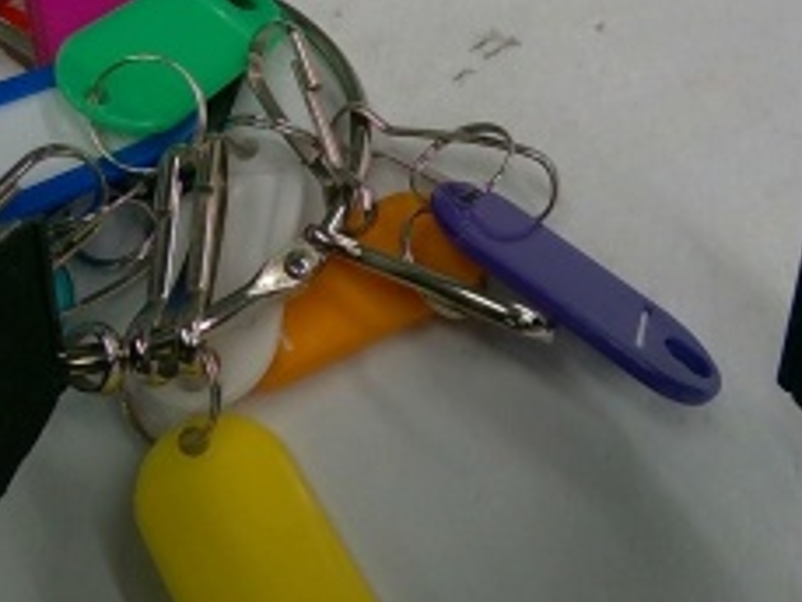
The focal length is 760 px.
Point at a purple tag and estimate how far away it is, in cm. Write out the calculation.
Position in the image: (537, 264)
Endpoints: (434, 193), (715, 389)
Apparent size = sqrt((715 - 434)**2 + (389 - 193)**2) = 343 px
Physical size ~ 4.7 cm
Distance from the camera = focal length * physical size / apparent size = 760 * 4.7 / 343 = 10.4 cm
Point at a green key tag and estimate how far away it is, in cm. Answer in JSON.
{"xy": [155, 54], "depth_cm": 12.2}
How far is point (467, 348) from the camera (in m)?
0.115
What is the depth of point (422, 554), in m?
0.101
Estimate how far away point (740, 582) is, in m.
0.098
